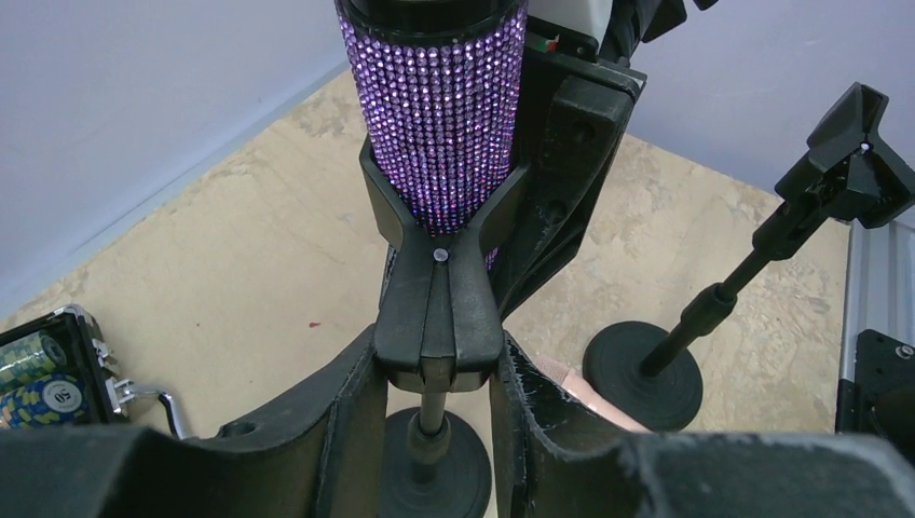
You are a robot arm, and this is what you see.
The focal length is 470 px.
For the small tripod near (849,180) versus the glittery purple microphone, the item nearer the tool tip is the glittery purple microphone.
